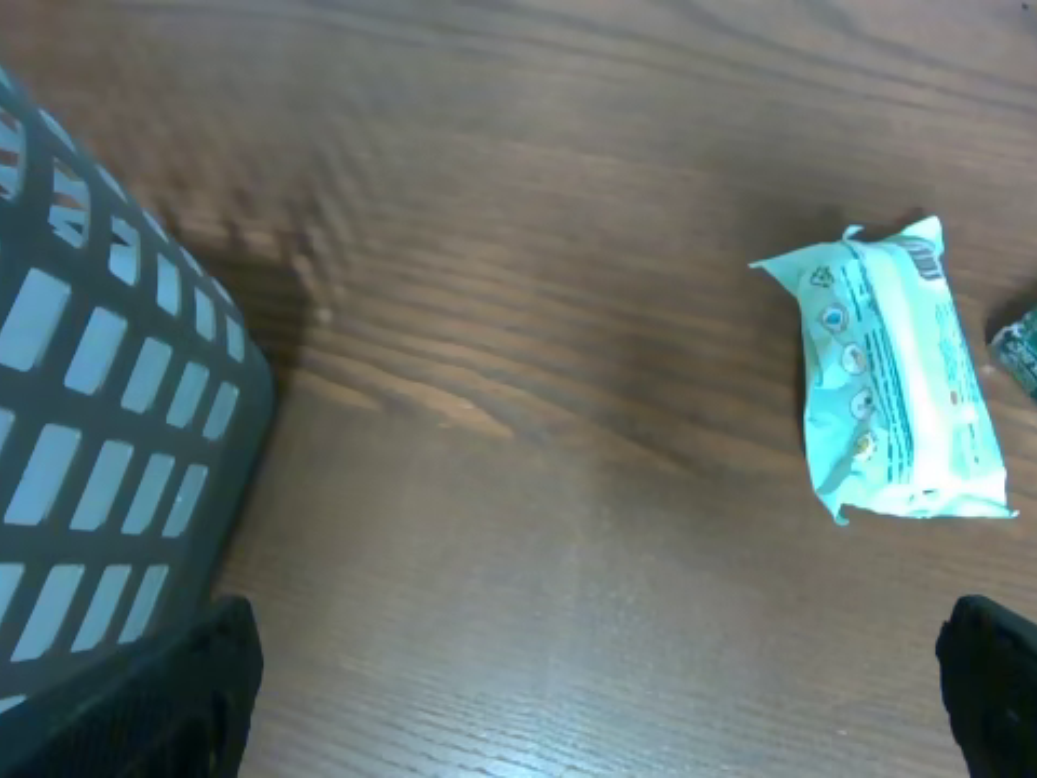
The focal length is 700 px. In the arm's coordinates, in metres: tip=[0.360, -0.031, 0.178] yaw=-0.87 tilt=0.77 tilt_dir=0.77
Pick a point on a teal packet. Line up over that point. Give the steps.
Teal packet: pixel (893, 370)
Going straight down, the gripper lands at: (621, 625)
Error right in the picture ≈ 0.101 m
Error up in the picture ≈ 0.090 m
Picture right, in the arm's axes = (cos(yaw), sin(yaw)) = (cos(-0.87), sin(-0.87)) = (0.645, -0.764)
Picture up, in the arm's axes = (-sin(yaw), cos(yaw)) = (0.764, 0.645)
Move = error right × picture right + error up × picture up = 0.101 × (0.645, -0.764) + 0.090 × (0.764, 0.645) = (0.134, -0.019) m
Goal = tip + move = (0.360, -0.031) + (0.134, -0.019) = (0.494, -0.050) m
Distance to move = √(0.134² + (-0.019)²) = 0.135 m
Lined up already (within 0.02 m)? 0.135 ≥ 0.02, so no
